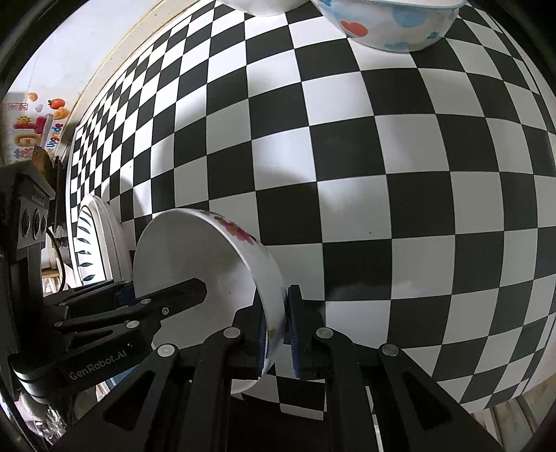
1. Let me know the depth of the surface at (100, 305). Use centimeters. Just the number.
11.1
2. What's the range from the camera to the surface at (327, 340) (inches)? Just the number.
2.9
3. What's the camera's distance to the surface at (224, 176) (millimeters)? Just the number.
156
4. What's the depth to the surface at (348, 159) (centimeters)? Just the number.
11.9
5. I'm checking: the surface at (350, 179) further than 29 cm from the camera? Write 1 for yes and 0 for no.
0
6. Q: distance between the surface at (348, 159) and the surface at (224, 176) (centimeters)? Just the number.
9.2
